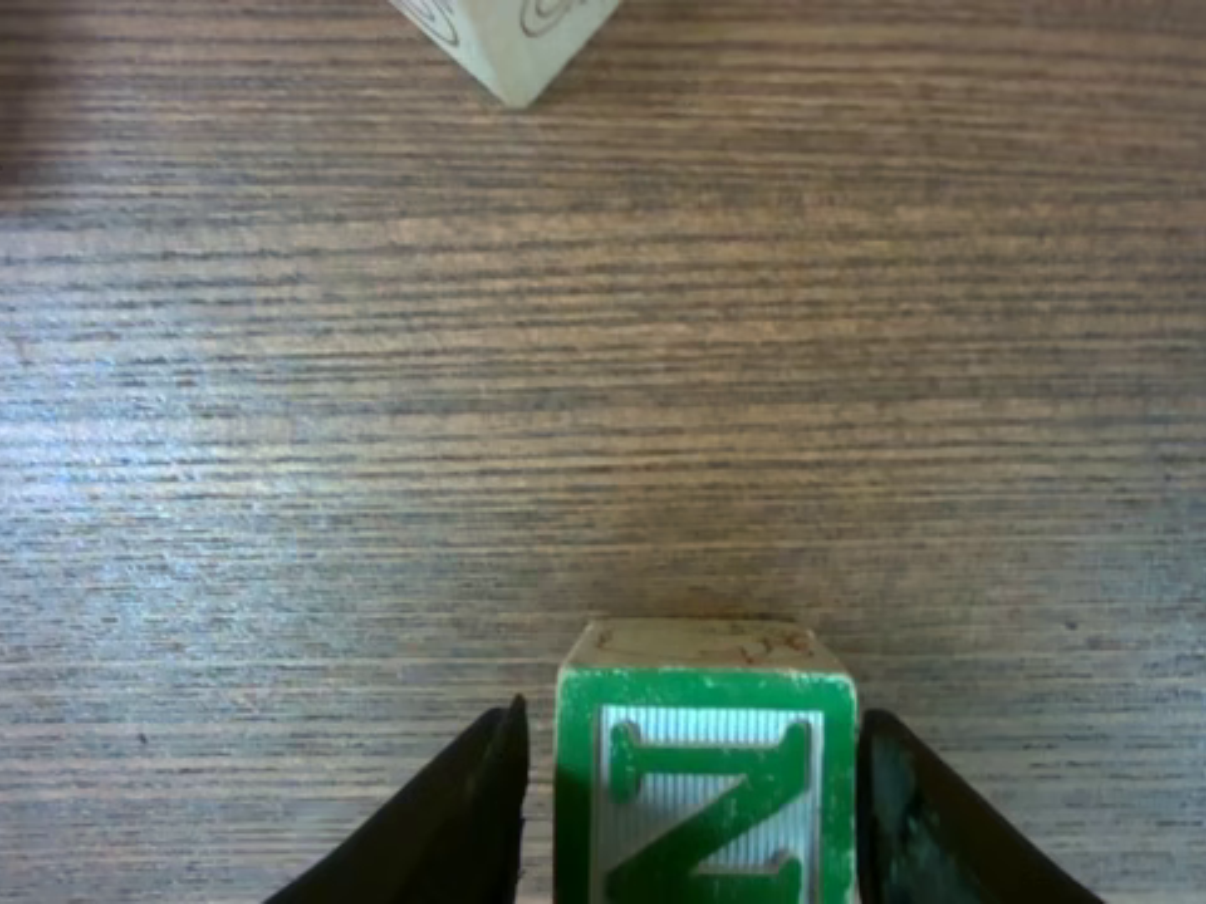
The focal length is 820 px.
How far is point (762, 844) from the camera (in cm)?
7.8
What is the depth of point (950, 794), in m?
0.071
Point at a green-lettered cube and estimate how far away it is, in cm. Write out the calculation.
Pixel: (707, 704)
Opposite edges: (559, 760), (852, 760)
Size in the image = 852 − 559 = 293 px
Physical size ≈ 2.8 cm
Depth = focal length × physical size ÷ size in the image = 820 × 2.8 ÷ 293 = 7.8 cm
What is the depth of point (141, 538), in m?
0.110
